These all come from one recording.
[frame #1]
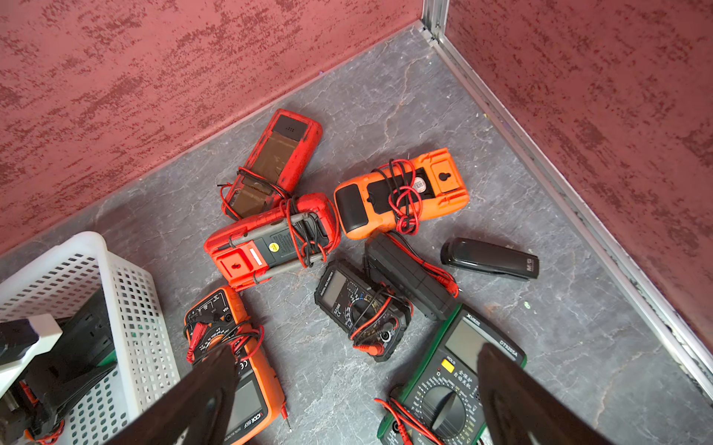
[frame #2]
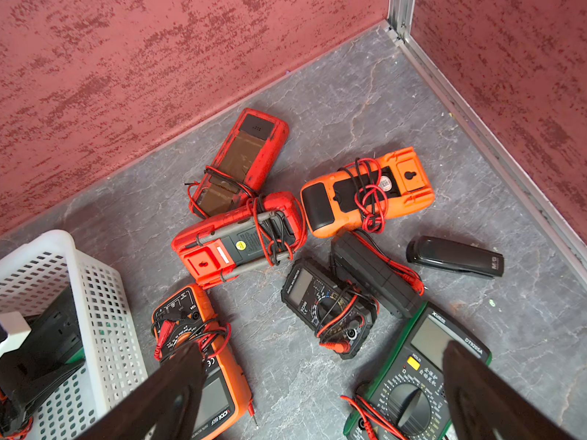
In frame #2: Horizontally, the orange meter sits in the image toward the left.
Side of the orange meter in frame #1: left.
